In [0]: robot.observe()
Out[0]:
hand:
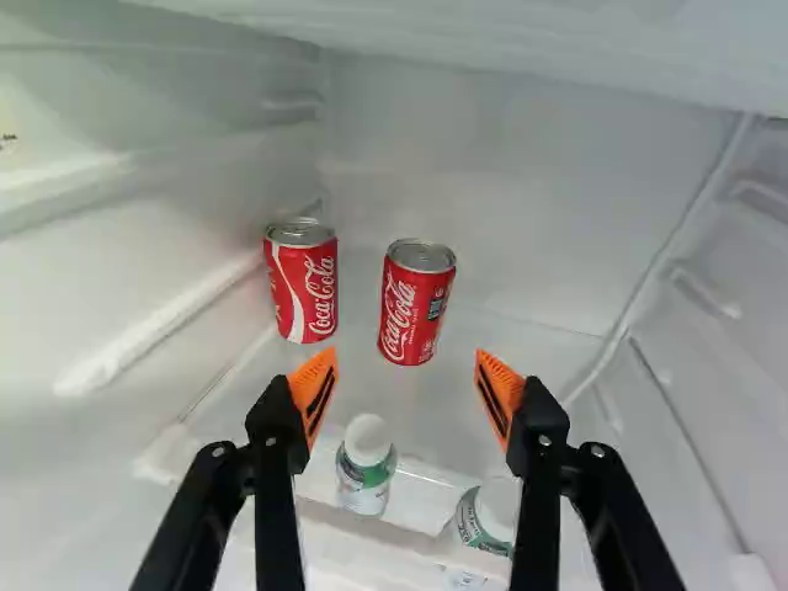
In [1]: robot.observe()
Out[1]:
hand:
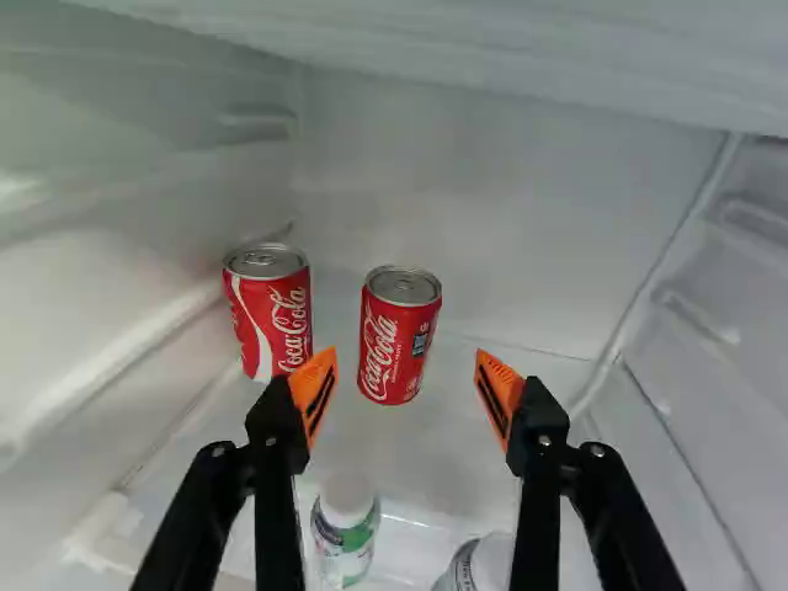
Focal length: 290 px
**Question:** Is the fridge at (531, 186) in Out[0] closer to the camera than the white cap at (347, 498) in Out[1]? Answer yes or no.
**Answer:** no

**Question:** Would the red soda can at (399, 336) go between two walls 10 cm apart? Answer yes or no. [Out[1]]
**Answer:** yes

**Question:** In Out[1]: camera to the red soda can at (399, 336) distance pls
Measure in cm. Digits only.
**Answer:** 20.8

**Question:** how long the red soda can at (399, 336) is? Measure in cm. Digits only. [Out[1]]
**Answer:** 11.4

